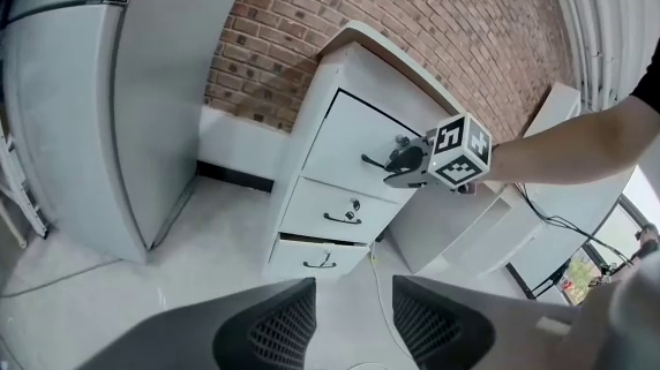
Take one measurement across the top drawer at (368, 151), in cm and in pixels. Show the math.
Physical size ≈ 17.8 cm
Endpoints: (352, 189), (385, 115)
Apparent size = sqrt((385 - 352)^2 + (189 - 115)^2) = 81 px
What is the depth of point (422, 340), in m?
0.061
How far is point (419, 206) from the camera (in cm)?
107.4
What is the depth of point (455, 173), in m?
0.232
